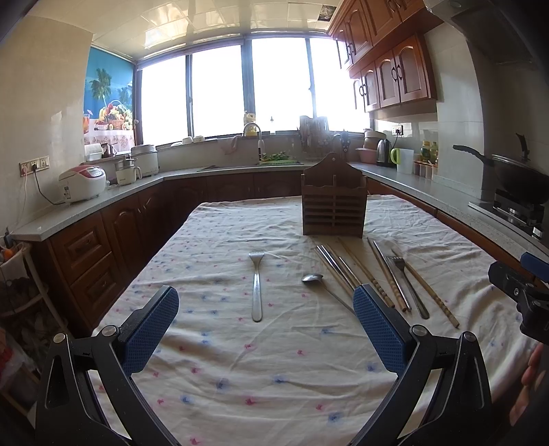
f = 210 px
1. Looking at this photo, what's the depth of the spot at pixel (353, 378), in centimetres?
Around 15 centimetres
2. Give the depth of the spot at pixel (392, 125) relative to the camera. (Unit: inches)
Around 60 inches
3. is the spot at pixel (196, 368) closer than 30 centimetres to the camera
Yes
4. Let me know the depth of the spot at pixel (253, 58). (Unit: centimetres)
Around 175 centimetres
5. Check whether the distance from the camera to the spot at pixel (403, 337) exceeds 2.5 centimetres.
Yes
